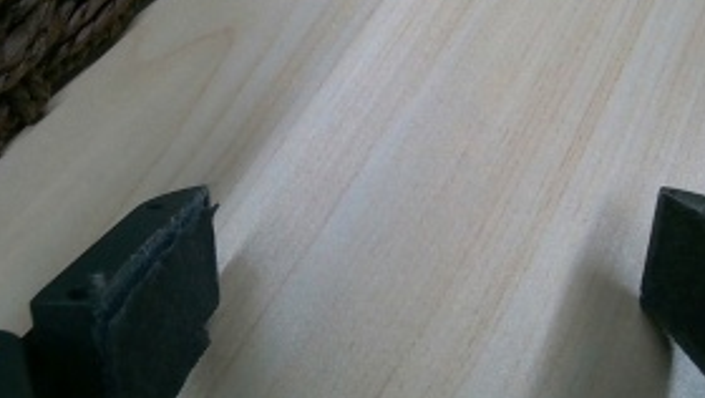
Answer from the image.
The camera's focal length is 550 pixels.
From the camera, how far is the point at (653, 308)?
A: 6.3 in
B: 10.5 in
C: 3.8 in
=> C
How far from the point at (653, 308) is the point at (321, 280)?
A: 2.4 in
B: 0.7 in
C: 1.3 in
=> A
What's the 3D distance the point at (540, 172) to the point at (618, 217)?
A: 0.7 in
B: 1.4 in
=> A
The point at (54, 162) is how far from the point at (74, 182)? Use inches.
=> 0.3 in.
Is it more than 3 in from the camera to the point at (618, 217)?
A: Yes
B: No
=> A
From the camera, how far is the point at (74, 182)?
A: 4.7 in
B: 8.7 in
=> A
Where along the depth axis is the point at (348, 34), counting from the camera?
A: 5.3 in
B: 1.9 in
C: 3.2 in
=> A
